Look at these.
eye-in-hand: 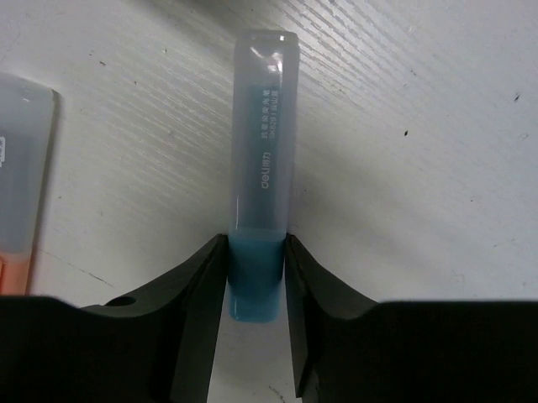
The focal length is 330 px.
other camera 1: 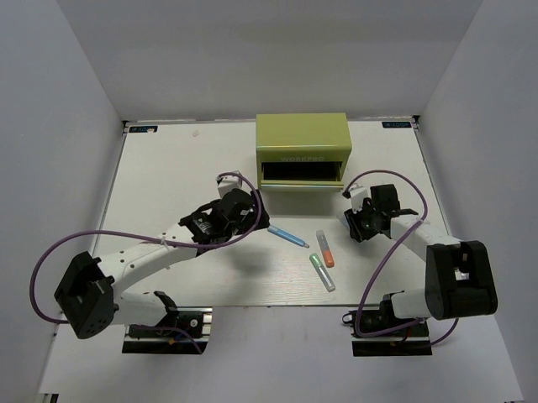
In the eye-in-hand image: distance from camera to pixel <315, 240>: 149 mm
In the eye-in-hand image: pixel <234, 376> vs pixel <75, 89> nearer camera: Pixel <75, 89>
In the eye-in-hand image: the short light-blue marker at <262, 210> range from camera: 132 mm
